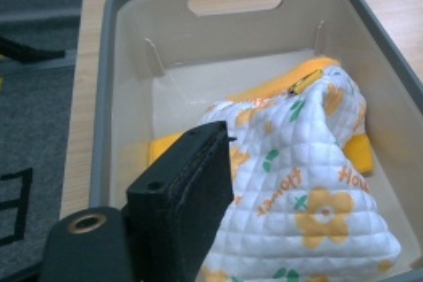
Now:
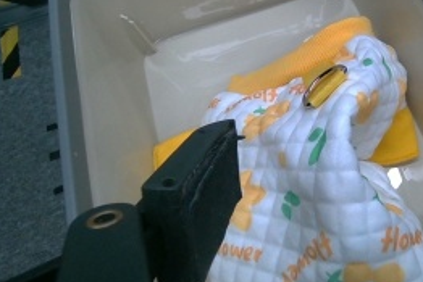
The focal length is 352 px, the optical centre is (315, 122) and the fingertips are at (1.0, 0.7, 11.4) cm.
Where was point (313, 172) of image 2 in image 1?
[292, 126]
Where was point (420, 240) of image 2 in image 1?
[367, 190]
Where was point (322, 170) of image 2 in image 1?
[299, 122]
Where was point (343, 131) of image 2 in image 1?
[317, 97]
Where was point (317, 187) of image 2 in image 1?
[294, 134]
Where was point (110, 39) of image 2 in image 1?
[134, 53]
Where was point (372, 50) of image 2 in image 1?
[340, 71]
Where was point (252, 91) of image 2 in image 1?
[245, 99]
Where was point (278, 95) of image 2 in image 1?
[265, 102]
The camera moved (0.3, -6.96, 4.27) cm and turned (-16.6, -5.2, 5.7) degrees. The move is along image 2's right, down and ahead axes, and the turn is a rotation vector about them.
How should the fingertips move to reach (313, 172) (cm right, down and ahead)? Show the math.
Same point in image 1: (292, 126)
Lens distortion: small
Without the rotation = (292, 126) rotated by (16.6, 5.2, -5.7) degrees = (319, 22)
Parallax in y = 22 − 172 = -150 px
Pixels from centre = 22 − 122 = -100 px
Depth = (focal length × move down − pixels from centre × move ahead) / parallax = (352 × (-6.96) − (-100) × 4.27) / (-150) = (-2449.92 − (-427)) / (-150) = -2022.92 / (-150) = 13.5 cm
Right of the camera = (x − centre x) × depth / focal length = (313 − 315) × 13.5 / 352 = -0.1 cm
Down from the camera = (y − centre y) × depth / focal length = (172 − 122) × 13.5 / 352 = 1.9 cm
From the fingertips = (right, down, depth) − fingertips = (-0.1, 1.9, 13.5) − (1.0, 0.7, 11.4) = (-1.1, 1.2, 2.1) cm
Between the fingers? no
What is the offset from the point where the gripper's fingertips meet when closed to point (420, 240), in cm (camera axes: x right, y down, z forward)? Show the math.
Same point in image 1: (367, 190)
Lens distortion: small
Without the rotation = (367, 190) rotated by (16.6, 5.2, -5.7) degrees = (401, 80)
Parallax in y = 80 − 240 = -160 px
Pixels from centre = 80 − 122 = -42 px
Depth = (focal length × move down − pixels from centre × move ahead) / parallax = (352 × (-6.96) − (-42) × 4.27) / (-160) = (-2449.92 − (-179.34)) / (-160) = -2270.58 / (-160) = 14.2 cm
Right of the camera = (x − centre x) × depth / focal length = (420 − 315) × 14.2 / 352 = 4.2 cm
Down from the camera = (y − centre y) × depth / focal length = (240 − 122) × 14.2 / 352 = 4.8 cm
From the fingertips = (right, down, depth) − fingertips = (4.2, 4.8, 14.2) − (1.0, 0.7, 11.4) = (3.2, 4.1, 2.8) cm
Between the fingers? no
